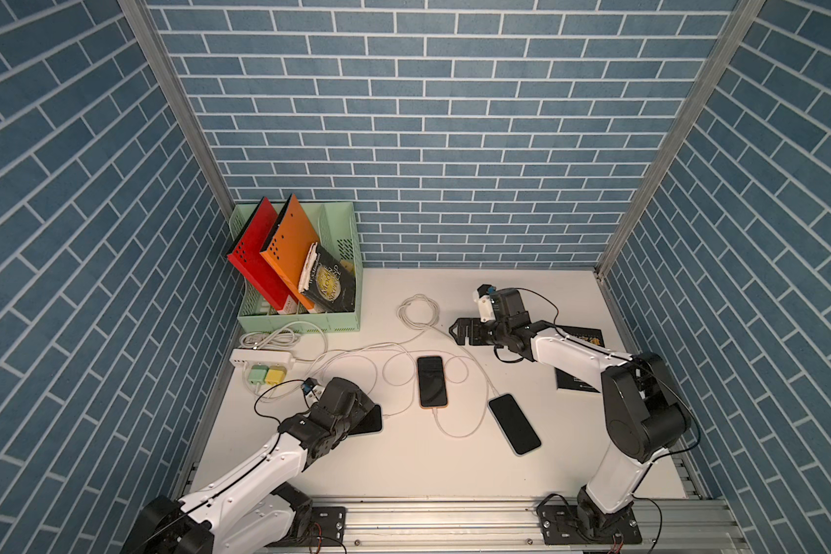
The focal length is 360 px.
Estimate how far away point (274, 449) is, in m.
0.556
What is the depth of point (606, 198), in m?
1.062
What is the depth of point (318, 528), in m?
0.743
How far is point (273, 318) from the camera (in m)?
1.015
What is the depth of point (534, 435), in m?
0.869
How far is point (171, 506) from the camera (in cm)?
43.2
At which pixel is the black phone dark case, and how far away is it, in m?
(507, 413), 0.907 m
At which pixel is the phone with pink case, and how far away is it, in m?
(431, 372), 0.966 m
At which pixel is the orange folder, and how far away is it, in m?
(284, 249), 0.889 m
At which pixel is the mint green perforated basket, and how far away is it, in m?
(333, 226), 1.074 m
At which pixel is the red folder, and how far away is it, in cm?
(245, 253), 87.5 cm
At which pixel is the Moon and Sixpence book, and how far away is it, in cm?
(326, 282), 99.5 cm
